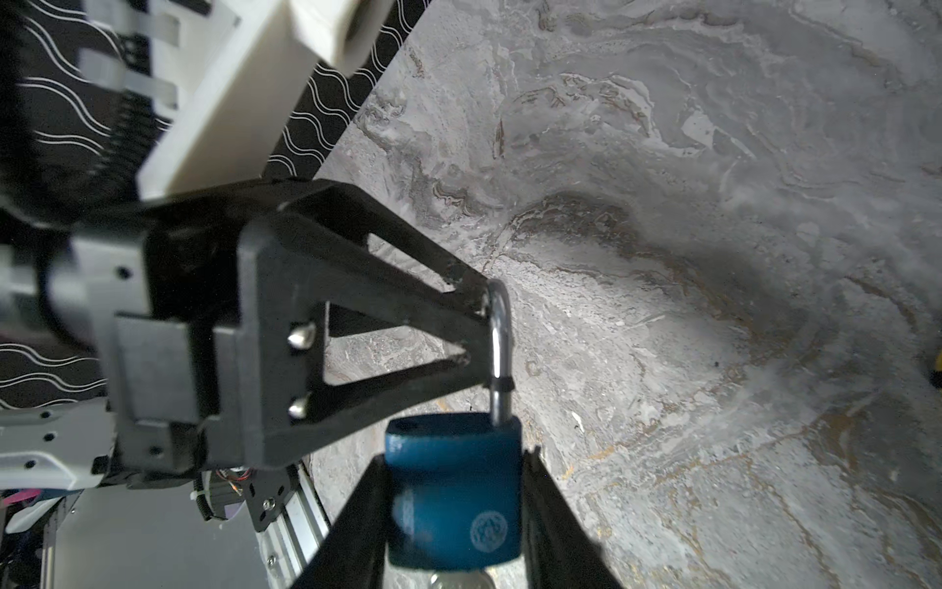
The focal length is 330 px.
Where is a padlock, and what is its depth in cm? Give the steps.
Location: (453, 455)
Opposite edges: (388, 427), (520, 424)
Size in the image = sqrt((520 - 388)^2 + (427 - 424)^2) = 132 px
Real size ≈ 3.4 cm
Depth = focal length * real size / size in the image = 330 * 3.4 / 132 = 8.5 cm
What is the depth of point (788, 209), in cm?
23.0
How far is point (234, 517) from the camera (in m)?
0.394
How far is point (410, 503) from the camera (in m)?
0.080
